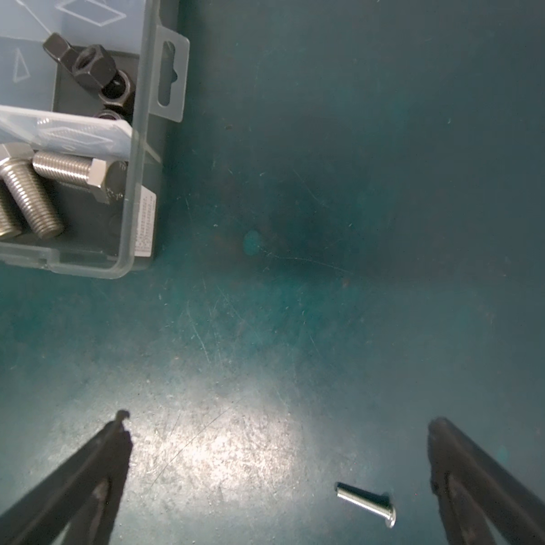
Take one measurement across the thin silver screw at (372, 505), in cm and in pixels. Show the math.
Actual span ≈ 4.3 cm
Edge pixels: (337, 484), (395, 519)
Apparent span = √((395 - 337)² + (519 - 484)²) = 68 px
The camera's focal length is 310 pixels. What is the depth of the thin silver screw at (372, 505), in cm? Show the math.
Depth = focal length · actual span / apparent span = 310 · 4.3 / 68 = 19.6 cm
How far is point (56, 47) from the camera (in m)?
0.171
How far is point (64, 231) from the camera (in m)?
0.194
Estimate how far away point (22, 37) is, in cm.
16.5
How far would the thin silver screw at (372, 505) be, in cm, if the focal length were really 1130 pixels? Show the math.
Depth = focal length · actual span / apparent span = 1130 · 4.3 / 68 = 71.5 cm
